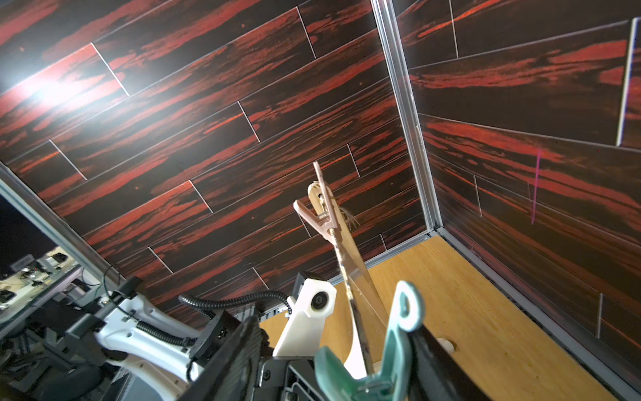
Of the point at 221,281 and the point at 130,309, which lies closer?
the point at 130,309

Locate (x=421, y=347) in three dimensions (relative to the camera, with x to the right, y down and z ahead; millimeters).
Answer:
(31, 44, 71)

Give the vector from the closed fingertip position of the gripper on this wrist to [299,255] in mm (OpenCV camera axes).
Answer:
(-89, 143, 722)

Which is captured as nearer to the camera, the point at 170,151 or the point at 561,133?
the point at 561,133

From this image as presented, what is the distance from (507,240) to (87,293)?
130.5 cm

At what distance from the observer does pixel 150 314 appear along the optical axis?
35.3cm

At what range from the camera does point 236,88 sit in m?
0.59

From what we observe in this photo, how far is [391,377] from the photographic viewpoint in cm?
8.0

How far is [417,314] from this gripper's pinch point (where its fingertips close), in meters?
0.04

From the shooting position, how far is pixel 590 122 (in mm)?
256

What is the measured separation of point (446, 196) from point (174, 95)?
31.85 inches

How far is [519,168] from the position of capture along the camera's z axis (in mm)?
376

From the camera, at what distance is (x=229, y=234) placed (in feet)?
2.44

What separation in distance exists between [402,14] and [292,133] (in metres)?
0.38

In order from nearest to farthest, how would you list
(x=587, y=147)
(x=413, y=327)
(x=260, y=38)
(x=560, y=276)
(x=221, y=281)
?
(x=413, y=327)
(x=587, y=147)
(x=560, y=276)
(x=260, y=38)
(x=221, y=281)

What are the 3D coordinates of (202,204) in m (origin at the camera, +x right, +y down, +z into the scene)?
(-0.378, 0.016, 0.692)

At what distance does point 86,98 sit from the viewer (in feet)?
1.81

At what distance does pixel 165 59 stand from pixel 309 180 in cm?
46.7

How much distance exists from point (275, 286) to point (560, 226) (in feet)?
2.61

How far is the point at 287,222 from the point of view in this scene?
76.0cm

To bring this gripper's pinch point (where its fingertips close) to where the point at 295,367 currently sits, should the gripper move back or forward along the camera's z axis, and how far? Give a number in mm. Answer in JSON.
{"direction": "forward", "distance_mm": 114}

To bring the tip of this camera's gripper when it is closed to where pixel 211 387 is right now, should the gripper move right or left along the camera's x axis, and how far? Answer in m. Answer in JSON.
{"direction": "left", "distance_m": 0.032}

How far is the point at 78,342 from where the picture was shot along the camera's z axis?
30.1 cm

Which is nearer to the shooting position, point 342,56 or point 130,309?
point 130,309

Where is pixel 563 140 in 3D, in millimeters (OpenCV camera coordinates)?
(312, -71, 292)

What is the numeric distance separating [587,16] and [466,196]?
40.3cm

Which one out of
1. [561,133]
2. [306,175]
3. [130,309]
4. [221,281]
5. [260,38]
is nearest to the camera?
[561,133]
